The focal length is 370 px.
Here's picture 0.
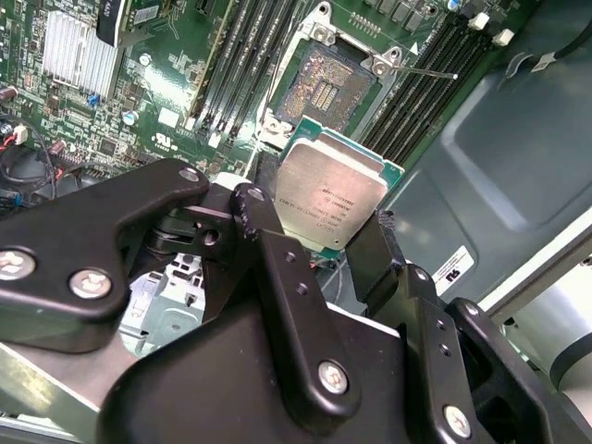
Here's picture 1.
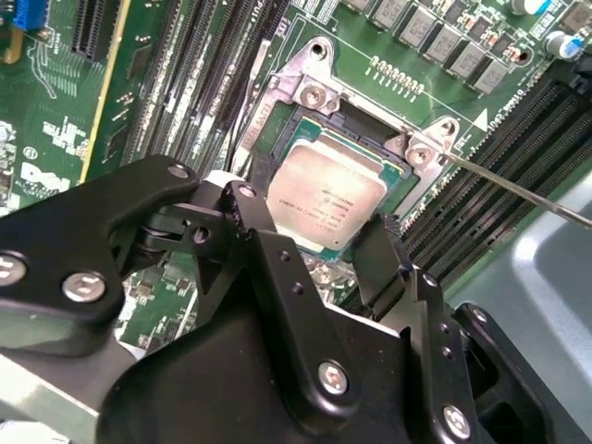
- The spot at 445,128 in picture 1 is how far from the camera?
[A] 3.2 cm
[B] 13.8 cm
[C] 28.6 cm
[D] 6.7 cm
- B
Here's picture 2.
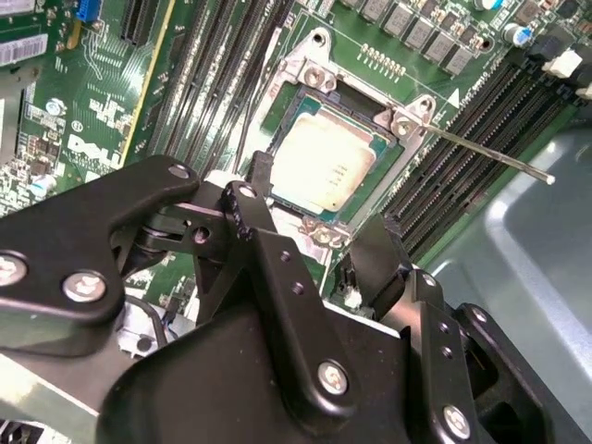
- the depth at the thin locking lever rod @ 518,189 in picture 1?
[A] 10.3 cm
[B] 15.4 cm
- A
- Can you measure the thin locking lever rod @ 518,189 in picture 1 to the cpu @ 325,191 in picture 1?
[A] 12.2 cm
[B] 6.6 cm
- B
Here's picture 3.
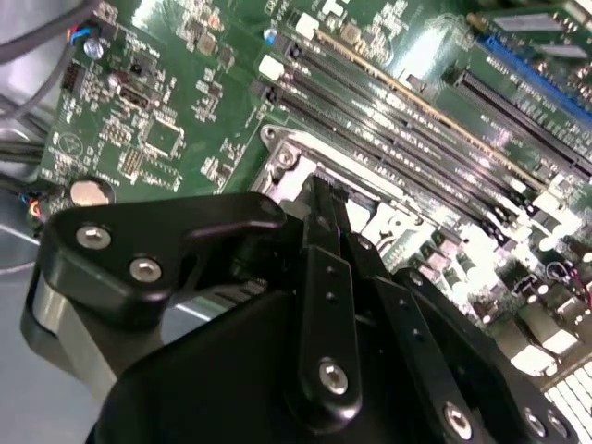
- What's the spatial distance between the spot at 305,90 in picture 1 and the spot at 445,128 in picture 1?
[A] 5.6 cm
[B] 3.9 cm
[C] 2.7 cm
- A
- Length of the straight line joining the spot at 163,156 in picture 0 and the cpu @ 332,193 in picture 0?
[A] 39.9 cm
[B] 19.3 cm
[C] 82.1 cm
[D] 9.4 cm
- B
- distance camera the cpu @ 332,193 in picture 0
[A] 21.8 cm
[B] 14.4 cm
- B
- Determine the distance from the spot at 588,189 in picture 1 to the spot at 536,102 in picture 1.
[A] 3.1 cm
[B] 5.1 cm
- B
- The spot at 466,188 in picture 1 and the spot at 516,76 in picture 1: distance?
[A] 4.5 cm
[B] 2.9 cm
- A
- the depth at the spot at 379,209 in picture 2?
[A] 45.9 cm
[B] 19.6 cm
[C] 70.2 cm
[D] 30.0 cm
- B
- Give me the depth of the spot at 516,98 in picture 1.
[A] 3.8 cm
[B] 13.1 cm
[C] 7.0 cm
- B
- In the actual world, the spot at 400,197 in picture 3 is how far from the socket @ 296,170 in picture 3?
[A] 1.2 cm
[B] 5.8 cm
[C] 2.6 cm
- B
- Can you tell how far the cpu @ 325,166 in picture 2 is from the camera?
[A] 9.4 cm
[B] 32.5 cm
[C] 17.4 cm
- C
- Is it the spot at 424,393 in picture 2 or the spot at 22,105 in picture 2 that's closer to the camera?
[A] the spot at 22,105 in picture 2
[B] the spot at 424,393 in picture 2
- B
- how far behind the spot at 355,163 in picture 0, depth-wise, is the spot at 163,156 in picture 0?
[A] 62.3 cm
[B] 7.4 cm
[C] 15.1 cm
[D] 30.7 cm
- C
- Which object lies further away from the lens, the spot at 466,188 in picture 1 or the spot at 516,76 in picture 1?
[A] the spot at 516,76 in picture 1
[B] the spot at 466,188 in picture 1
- B
